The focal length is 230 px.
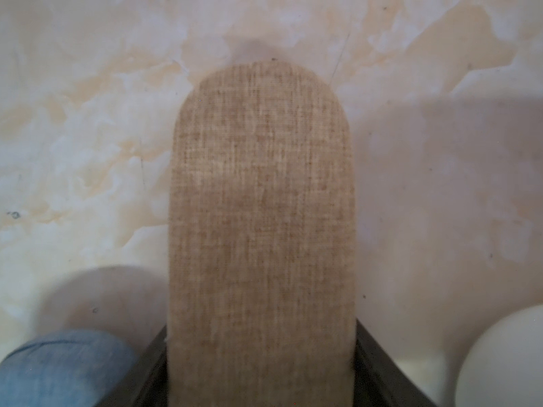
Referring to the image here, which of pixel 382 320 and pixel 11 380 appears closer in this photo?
pixel 11 380

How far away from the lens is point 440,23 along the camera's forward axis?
9.6cm

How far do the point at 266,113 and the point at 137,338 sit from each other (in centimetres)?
10.1

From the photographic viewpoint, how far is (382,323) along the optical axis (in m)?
0.10

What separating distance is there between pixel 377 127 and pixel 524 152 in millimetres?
61

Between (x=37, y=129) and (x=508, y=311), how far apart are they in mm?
210

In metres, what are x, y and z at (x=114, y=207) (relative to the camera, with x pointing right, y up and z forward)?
(-0.067, -0.001, 0.093)

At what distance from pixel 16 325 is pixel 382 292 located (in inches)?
6.22

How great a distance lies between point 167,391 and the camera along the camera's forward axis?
0.06m

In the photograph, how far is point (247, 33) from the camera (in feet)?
0.30

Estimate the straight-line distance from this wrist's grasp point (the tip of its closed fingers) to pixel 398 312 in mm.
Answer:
59

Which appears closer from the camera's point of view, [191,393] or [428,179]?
[191,393]

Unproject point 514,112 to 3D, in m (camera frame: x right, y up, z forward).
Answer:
(0.099, 0.035, 0.099)

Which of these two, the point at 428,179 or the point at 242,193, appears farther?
the point at 428,179

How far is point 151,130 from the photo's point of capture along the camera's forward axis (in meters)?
0.09

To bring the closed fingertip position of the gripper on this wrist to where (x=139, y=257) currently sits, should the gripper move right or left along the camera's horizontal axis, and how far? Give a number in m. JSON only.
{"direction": "left", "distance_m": 0.051}

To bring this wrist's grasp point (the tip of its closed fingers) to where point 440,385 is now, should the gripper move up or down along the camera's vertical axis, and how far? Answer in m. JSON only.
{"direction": "down", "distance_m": 0.022}

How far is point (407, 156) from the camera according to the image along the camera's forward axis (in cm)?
9.8

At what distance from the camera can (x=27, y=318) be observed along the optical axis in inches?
3.66

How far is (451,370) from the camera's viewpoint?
0.334 feet

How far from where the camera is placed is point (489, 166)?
0.326 feet

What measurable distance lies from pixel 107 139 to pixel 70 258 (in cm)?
5.0

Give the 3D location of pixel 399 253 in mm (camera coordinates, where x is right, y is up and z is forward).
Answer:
(53, -19, 99)

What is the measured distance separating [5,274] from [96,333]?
54 millimetres

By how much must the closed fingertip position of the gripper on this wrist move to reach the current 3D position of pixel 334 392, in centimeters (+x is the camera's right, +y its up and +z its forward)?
(2.3, -0.1, -2.8)
